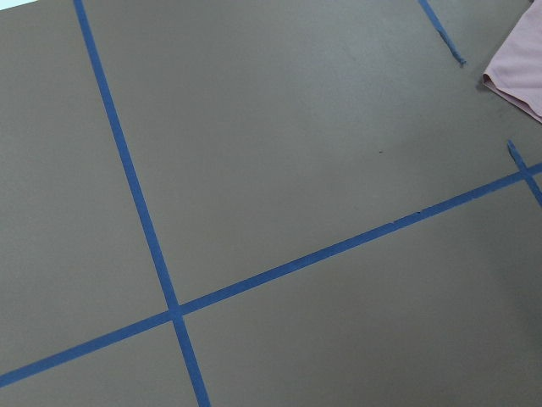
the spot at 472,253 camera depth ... 40.7 cm
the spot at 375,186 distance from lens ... 42.1 cm
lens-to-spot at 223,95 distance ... 44.0 cm
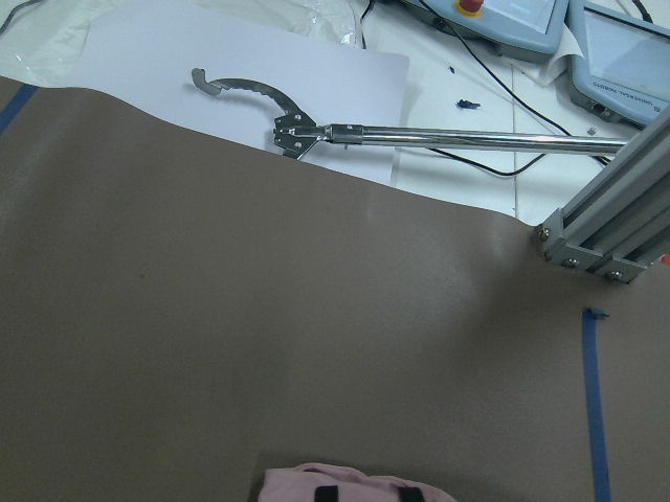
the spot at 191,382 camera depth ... 25.2 cm
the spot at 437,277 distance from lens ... 31.7 cm
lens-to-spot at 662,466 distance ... 28.4 cm
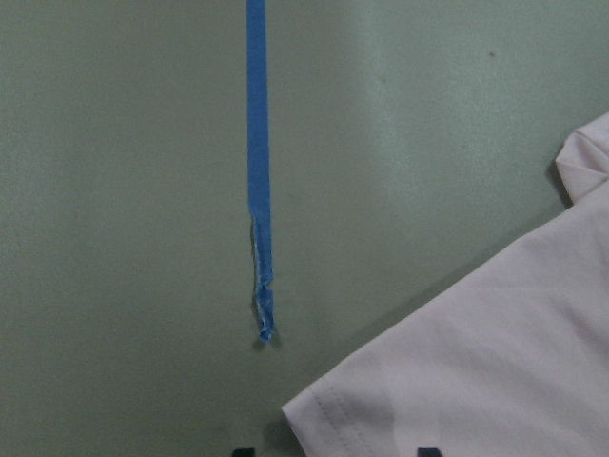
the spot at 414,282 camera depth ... 19.0 cm
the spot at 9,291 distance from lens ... 18.3 cm
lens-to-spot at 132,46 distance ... 22.3 cm
